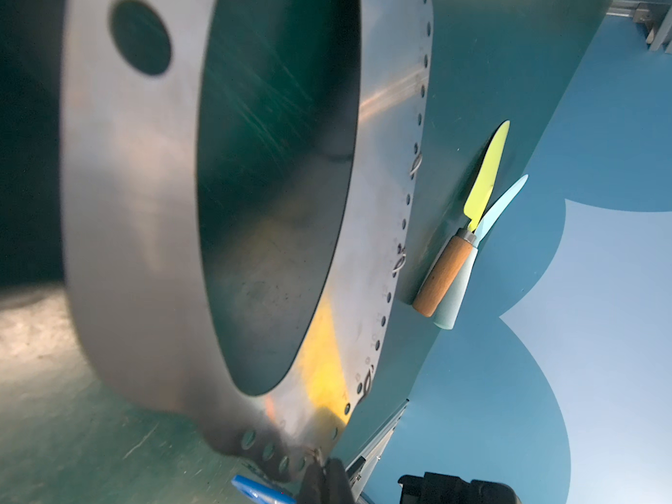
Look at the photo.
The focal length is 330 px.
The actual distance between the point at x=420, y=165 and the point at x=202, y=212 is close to 0.149 metres.
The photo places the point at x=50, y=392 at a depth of 0.077 metres.
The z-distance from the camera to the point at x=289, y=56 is 0.099 metres.
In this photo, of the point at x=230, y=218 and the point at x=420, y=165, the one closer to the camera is the point at x=230, y=218.
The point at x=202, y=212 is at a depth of 0.095 metres.
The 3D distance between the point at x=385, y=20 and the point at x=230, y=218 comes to 0.087 metres.
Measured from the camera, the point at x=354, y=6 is 0.112 metres away.
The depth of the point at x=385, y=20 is 0.126 metres.
